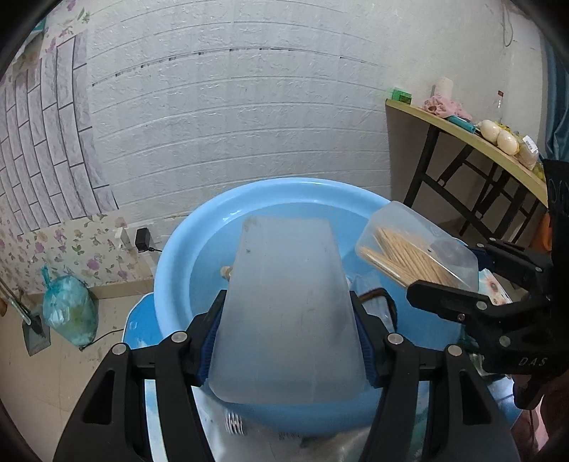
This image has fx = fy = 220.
Compare the depth of pixel column 320, row 399 and pixel column 383, row 411. Which is farther?
A) pixel column 383, row 411
B) pixel column 320, row 399
B
Compare the depth of pixel column 307, row 423 and pixel column 379, row 155. Which is farther?
A) pixel column 307, row 423
B) pixel column 379, row 155
B
Compare the depth of pixel column 298, row 256 and pixel column 267, row 317. Which is farther?
A) pixel column 267, row 317
B) pixel column 298, row 256
B
From where this photo was taken, how far away is pixel column 179, row 81?
A) 0.383 m
B) 0.185 m
A
Based on this photo, what's the distance between pixel column 379, row 155 and pixel column 179, row 81?
A) 1.543 m
B) 1.031 m
C) 0.689 m
C
How distant is pixel column 307, row 423 from pixel column 320, row 399?
A) 0.047 m
B) 0.024 m
B
